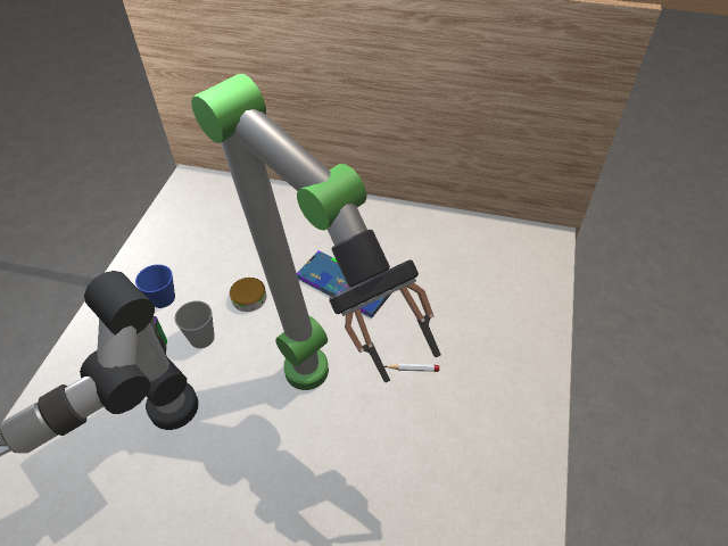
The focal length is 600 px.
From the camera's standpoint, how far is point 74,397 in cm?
96.4

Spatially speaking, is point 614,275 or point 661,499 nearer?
point 661,499

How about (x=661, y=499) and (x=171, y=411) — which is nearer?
(x=171, y=411)

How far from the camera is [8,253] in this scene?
2.524 m

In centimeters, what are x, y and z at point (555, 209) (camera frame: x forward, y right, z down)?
(157.8, 50.1, -16.5)

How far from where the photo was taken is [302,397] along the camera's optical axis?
50.95 inches

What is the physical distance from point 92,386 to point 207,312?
0.410 meters

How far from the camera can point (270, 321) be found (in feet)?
4.672

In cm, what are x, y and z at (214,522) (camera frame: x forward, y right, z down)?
(112.9, -27.9, 46.6)

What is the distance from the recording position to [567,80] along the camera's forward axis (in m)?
1.302

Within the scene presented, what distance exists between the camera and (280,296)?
3.653 ft

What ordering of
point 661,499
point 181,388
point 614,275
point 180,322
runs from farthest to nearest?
1. point 614,275
2. point 661,499
3. point 180,322
4. point 181,388

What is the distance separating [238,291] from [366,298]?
2.003 feet

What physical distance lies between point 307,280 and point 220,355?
0.276 meters

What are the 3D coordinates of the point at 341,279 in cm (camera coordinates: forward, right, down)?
(147.7, -5.4, 1.6)

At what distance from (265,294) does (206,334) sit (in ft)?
0.590

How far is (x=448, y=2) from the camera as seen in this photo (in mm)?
1239

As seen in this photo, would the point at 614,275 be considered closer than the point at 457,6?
No

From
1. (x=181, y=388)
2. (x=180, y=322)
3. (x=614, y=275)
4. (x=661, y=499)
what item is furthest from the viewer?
(x=614, y=275)

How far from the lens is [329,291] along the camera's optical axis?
4.777 ft

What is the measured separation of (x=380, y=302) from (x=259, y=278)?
1.031ft

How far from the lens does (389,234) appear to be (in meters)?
1.600

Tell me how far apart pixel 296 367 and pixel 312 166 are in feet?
1.744
